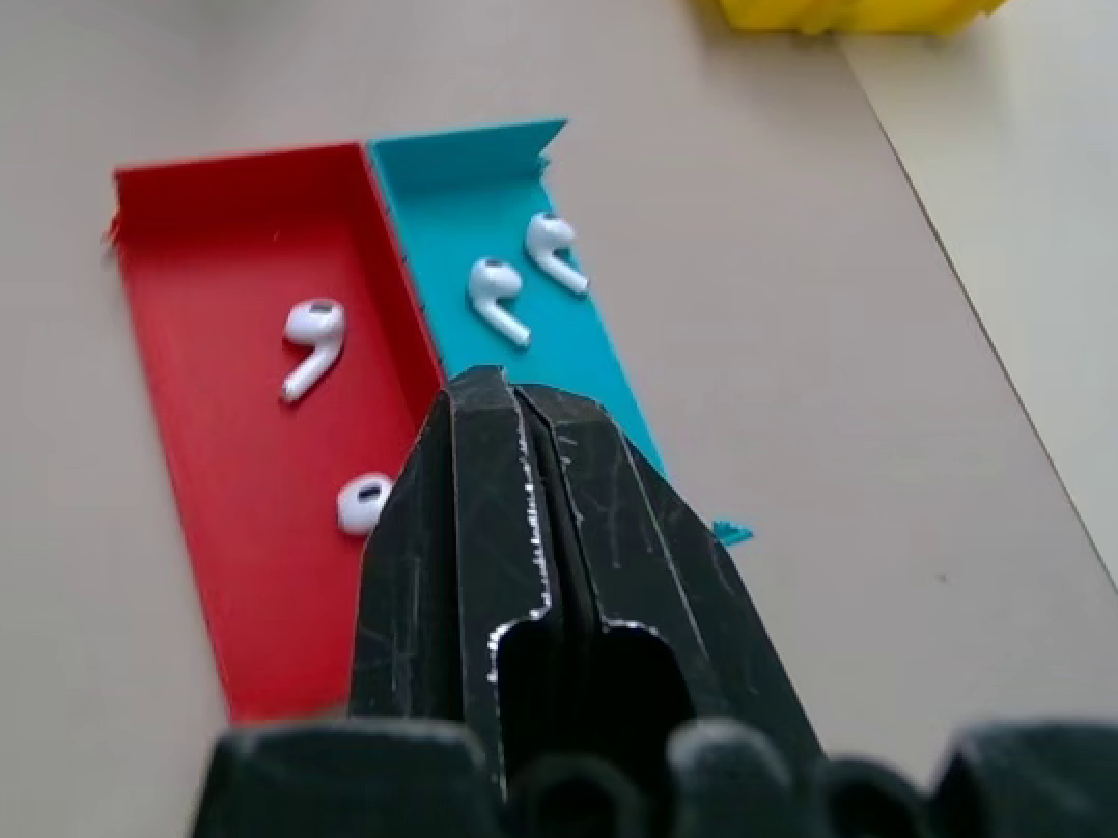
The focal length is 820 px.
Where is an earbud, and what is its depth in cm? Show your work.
Pixel: (314, 322)
Edge pixels: (313, 385), (316, 298)
Span in the image = √((316 − 313)² + (385 − 298)²) = 87 px
Physical span ≈ 2.6 cm
Distance = focal length × physical span ÷ span in the image = 820 × 2.6 ÷ 87 = 24.5 cm
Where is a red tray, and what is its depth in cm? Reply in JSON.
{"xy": [231, 239], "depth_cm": 24.9}
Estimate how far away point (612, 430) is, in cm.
7.7
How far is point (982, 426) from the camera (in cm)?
32.4
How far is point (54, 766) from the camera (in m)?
0.19
